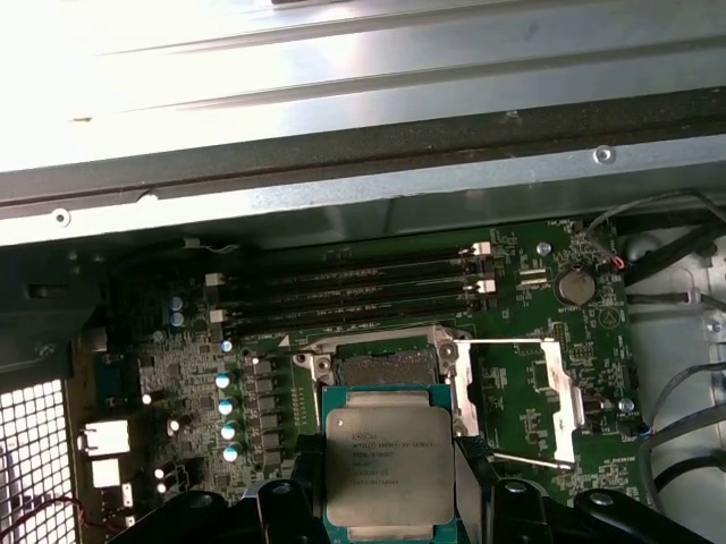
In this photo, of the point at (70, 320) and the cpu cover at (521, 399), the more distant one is the cpu cover at (521, 399).
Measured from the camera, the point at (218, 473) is 25.8 centimetres away.
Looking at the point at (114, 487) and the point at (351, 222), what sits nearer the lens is the point at (351, 222).
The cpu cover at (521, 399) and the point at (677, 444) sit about 10.1 centimetres from each other.
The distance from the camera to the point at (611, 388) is 25.6 centimetres.
